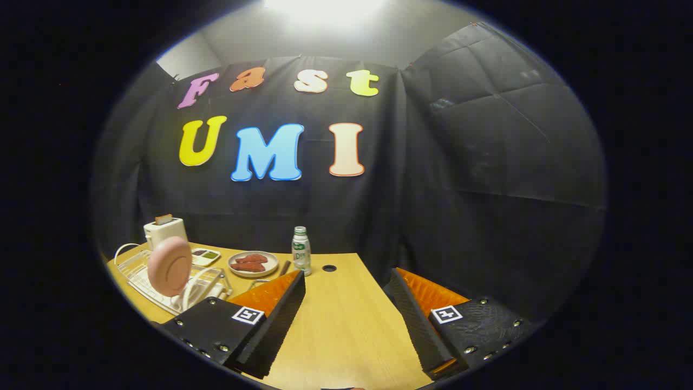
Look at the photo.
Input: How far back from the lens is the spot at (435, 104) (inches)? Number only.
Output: 25.6
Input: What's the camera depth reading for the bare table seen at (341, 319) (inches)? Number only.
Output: 12.9
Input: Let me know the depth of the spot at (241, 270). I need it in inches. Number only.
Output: 19.6
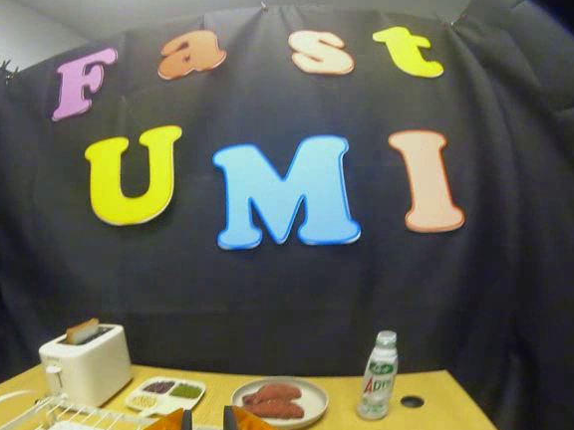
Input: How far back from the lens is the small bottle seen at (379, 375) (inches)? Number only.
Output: 19.7
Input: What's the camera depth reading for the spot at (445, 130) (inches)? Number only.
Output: 33.7
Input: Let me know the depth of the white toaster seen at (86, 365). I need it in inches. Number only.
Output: 18.6
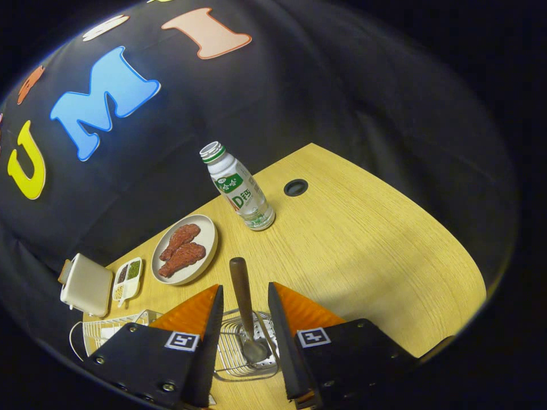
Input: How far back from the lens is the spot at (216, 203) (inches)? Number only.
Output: 19.6
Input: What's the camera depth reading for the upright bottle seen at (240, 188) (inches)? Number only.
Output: 11.0
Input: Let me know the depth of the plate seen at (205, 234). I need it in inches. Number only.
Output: 15.9
